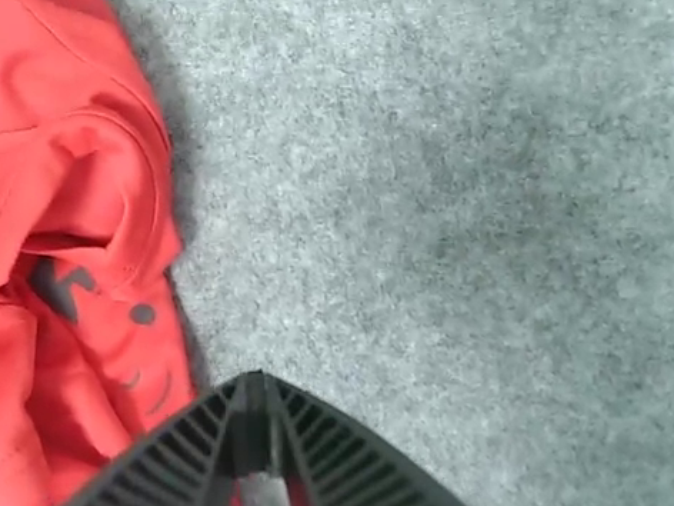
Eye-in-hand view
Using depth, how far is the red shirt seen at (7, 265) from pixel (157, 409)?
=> 74 mm
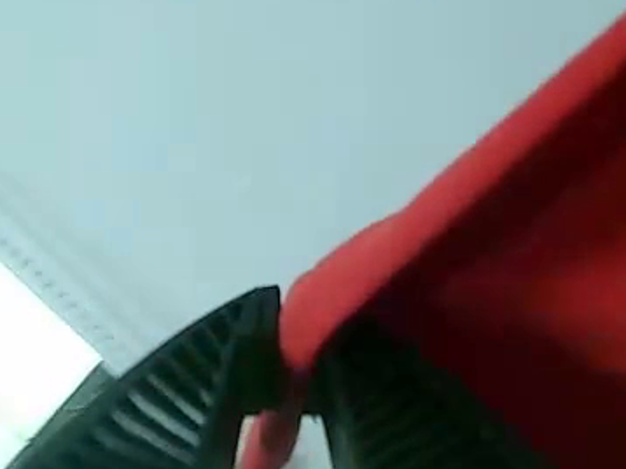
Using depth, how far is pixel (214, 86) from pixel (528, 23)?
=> 252 mm
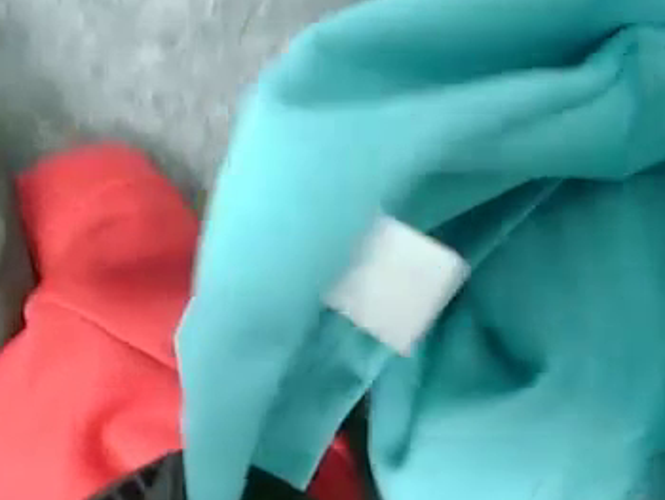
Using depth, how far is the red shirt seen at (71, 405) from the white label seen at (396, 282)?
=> 91 mm
